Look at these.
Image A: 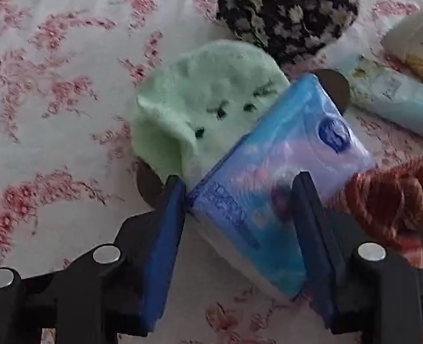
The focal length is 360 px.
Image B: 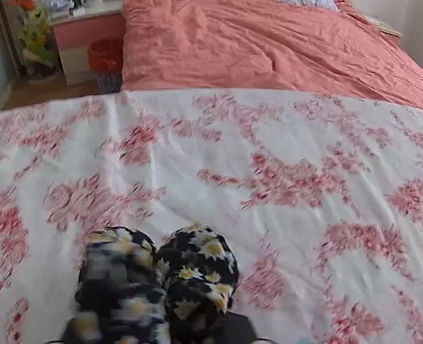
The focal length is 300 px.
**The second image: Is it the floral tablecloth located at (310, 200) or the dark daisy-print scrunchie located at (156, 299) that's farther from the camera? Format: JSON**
{"answer": "floral tablecloth"}

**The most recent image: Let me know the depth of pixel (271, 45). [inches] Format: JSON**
{"answer_in": 42.4}

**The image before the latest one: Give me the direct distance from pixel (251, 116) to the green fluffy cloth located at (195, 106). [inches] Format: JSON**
{"answer_in": 0.9}

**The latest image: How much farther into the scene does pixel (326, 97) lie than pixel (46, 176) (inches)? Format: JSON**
{"answer_in": 3.8}

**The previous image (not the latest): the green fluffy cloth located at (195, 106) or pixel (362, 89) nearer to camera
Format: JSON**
{"answer": "green fluffy cloth located at (195, 106)"}

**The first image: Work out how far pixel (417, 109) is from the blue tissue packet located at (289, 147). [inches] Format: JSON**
{"answer_in": 3.5}

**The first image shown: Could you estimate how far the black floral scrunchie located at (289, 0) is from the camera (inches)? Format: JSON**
{"answer_in": 6.0}

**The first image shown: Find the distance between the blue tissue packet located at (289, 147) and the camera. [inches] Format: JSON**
{"answer_in": 4.9}

